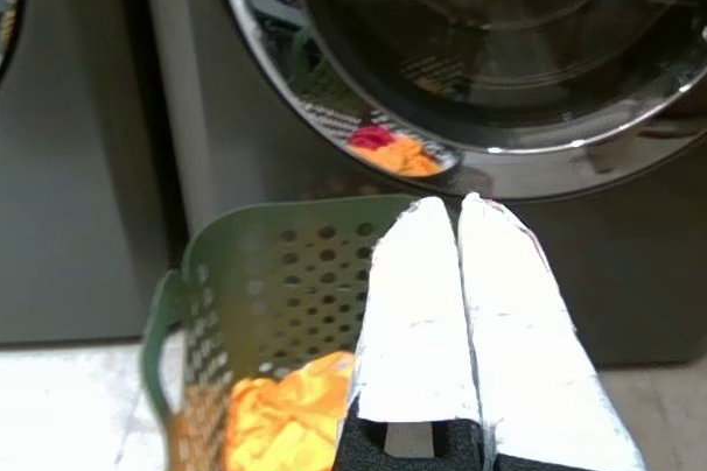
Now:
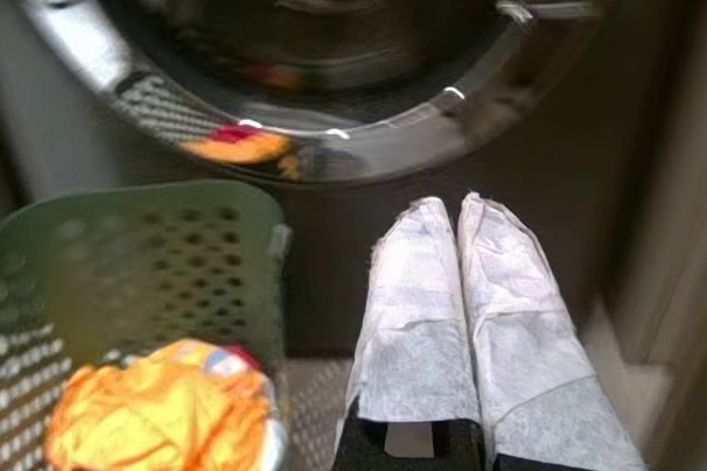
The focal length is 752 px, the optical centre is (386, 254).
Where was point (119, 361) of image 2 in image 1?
[271, 373]
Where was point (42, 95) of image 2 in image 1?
[227, 105]
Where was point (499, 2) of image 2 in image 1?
[704, 31]
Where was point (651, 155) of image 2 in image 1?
out of view
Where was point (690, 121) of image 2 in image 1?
out of view
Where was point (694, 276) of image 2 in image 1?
out of view
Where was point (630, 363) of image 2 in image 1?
out of view
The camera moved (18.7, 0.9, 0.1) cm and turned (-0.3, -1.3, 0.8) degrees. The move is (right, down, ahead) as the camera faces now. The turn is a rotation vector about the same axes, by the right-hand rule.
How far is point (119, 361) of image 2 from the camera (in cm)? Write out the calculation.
Match in image 1: (271, 373)
Lens distortion: small
With the camera's turn undone = (271, 373) rotated by (0.3, 1.3, -0.8) degrees = (290, 370)
Shift in x = 290 - 119 = 171 px
Pixels from centre = 290 - 386 = -96 px
Depth = (focal length · move right - pixels from centre · move ahead) / shift = (752 · 18.7 - (-96) · 0.1) / 171 = (14062.4 - (-9.6)) / 171 = 14072 / 171 = 82.3 cm
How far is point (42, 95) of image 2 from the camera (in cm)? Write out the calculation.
Match in image 1: (227, 105)
Lens distortion: small
With the camera's turn undone = (227, 105) rotated by (0.3, 1.3, -0.8) degrees = (243, 104)
Shift in x = 243 - 42 = 201 px
Pixels from centre = 243 - 386 = -143 px
Depth = (focal length · move right - pixels from centre · move ahead) / shift = (752 · 18.7 - (-143) · 0.1) / 201 = (14062.4 - (-14.3)) / 201 = 14076.7 / 201 = 70.0 cm
